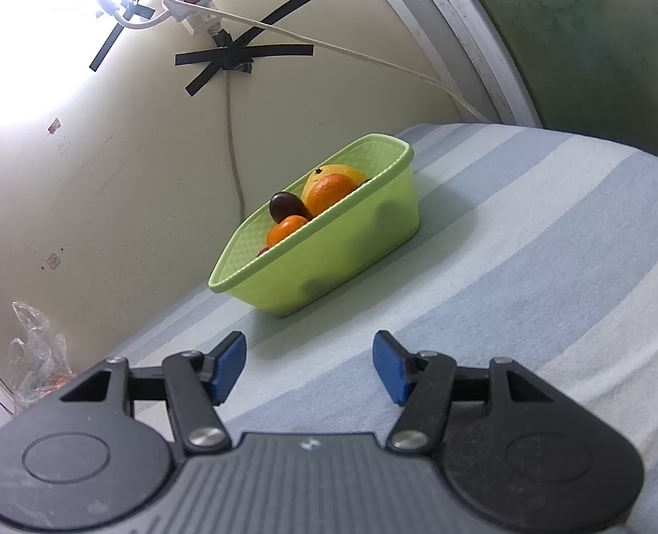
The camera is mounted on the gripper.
How much more remote from the camera is the point at (332, 394) than the point at (588, 258) in millimetres? Answer: 40 millimeters
The point at (300, 374) vs the point at (69, 178): is the first one nearer the camera? Reply YES or NO. Answer: YES
What's the depth of the point at (223, 262) in this frame in millimetres? Answer: 276 millimeters
What is the distance between the camera and the point at (373, 252) in millimetres? Answer: 225 millimeters
how far between the point at (373, 252) and the point at (69, 178)
(in millimetres) Answer: 537 millimeters
What's the distance from my viewpoint to the point at (231, 107) in millimetres? Answer: 449 millimeters
